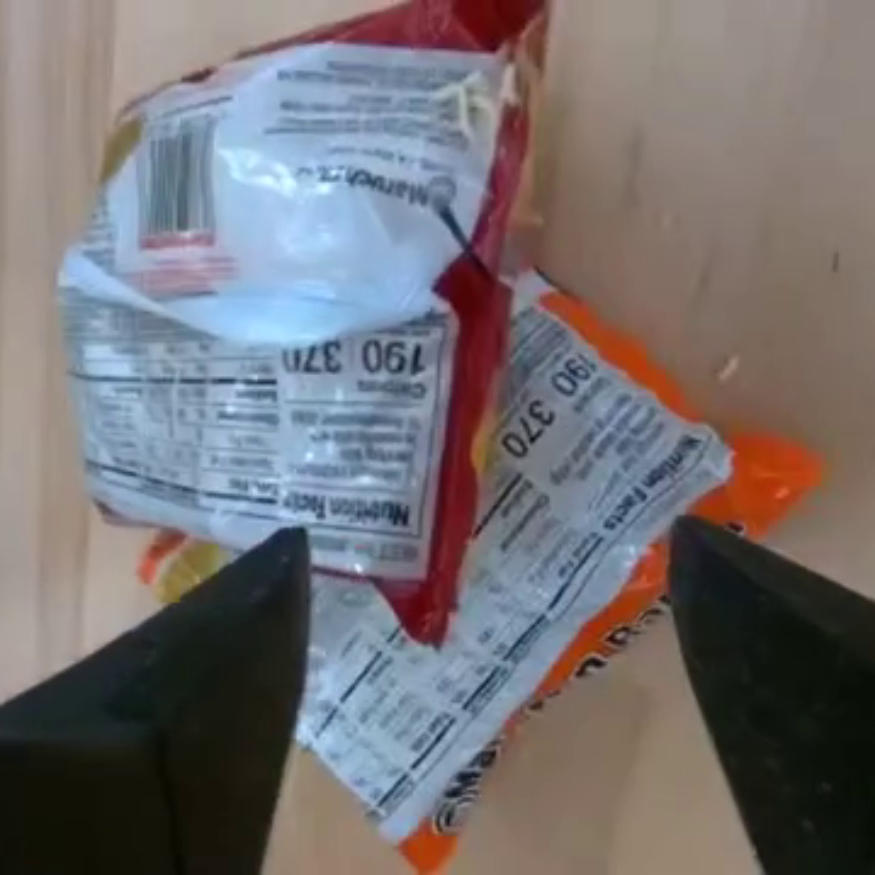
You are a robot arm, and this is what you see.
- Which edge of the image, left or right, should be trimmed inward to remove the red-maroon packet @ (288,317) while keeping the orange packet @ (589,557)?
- Left
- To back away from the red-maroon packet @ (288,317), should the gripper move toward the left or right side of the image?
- Right
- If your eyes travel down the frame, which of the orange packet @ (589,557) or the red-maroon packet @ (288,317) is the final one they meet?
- The orange packet
